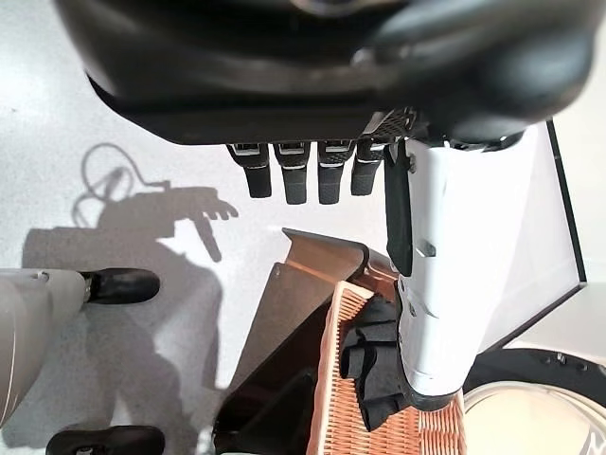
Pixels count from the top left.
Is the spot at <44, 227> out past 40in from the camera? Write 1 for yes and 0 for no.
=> 0
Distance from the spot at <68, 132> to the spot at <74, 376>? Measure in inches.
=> 17.1in.
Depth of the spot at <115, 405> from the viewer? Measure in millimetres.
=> 548mm.
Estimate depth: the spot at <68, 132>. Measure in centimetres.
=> 56.7cm.
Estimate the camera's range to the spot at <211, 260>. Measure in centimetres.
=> 65.3cm.
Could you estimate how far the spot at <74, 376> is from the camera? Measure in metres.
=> 0.528m.
